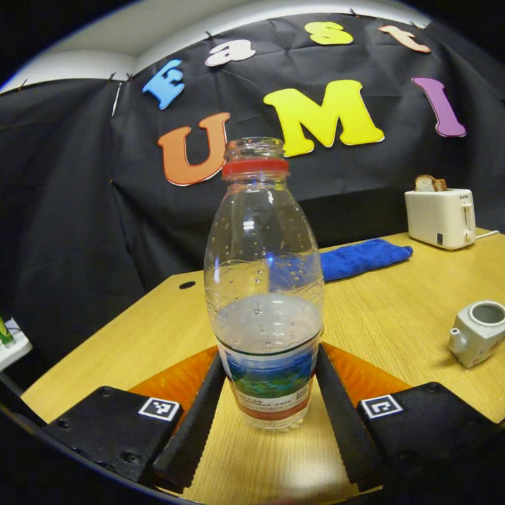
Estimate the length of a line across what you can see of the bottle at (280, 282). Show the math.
True span ≈ 5.6 cm
Edge pixels: (205, 285), (322, 281)
Span in pixels = √((322 - 205)² + (285 - 281)²) = 117 px
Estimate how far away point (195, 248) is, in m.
0.719
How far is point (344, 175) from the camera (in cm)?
59.4
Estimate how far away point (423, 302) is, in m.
0.279
